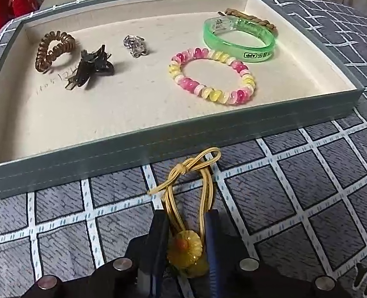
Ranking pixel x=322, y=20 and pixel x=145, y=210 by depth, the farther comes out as pixel x=322, y=20.
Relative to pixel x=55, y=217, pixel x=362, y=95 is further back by 0.084 m.
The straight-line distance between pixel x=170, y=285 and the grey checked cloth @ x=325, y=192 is 0.114 m.
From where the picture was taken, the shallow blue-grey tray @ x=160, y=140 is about 0.133 m away.
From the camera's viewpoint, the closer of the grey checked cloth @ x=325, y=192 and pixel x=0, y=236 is pixel x=0, y=236.
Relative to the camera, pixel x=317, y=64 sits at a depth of 0.207 m.
